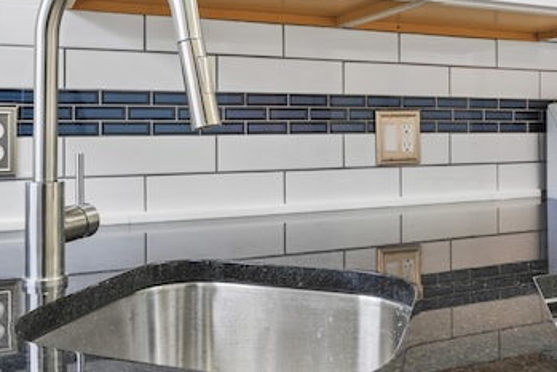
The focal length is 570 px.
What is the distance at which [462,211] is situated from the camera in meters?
1.34

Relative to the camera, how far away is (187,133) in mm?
1169

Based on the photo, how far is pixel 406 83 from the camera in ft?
4.54

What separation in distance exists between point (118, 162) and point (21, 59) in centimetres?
27

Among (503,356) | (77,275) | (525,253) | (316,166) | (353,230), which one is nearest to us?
(503,356)

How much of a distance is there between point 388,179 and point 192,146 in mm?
492

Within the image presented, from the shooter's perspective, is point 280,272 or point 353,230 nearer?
point 280,272

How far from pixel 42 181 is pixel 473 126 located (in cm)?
113

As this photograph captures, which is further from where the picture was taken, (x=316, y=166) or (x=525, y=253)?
(x=316, y=166)

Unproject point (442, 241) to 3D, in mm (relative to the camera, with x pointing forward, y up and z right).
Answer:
(1002, -94, 280)

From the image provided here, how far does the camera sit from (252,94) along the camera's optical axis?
1.22 metres

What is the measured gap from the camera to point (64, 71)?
3.50ft

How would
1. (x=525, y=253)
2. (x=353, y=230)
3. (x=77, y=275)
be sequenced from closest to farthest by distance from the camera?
(x=77, y=275)
(x=525, y=253)
(x=353, y=230)

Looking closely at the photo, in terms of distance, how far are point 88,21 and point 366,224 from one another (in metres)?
0.68

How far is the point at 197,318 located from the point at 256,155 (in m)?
0.47

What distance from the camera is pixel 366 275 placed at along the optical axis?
2.60 feet

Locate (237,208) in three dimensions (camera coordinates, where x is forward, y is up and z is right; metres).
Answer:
(1.22, -0.05, -0.09)

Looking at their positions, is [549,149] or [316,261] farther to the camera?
[549,149]

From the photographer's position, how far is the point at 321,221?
3.91 ft

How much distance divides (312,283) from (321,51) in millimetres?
639

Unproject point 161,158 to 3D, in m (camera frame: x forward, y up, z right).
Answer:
(1.15, 0.06, -0.24)

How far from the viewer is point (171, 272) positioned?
2.74 feet

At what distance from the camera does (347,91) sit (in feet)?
4.32
